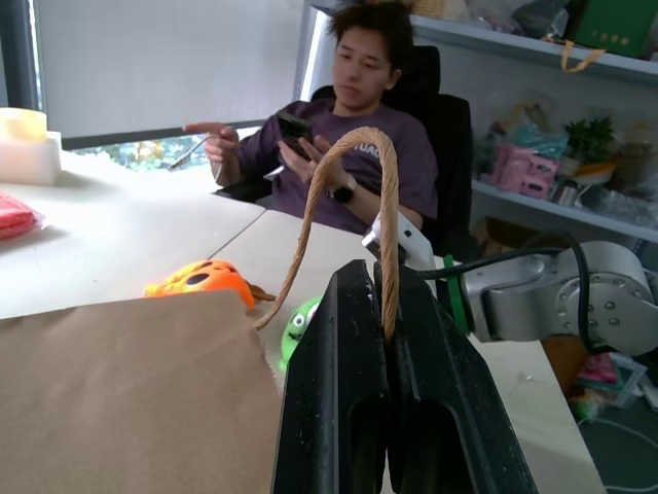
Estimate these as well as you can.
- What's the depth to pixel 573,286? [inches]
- 10.3 in
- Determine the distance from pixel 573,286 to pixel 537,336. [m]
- 0.043 m
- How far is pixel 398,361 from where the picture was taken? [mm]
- 63 mm
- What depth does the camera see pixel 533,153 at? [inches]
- 56.1 in
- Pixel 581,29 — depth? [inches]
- 48.7 in
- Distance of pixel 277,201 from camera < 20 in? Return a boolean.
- false
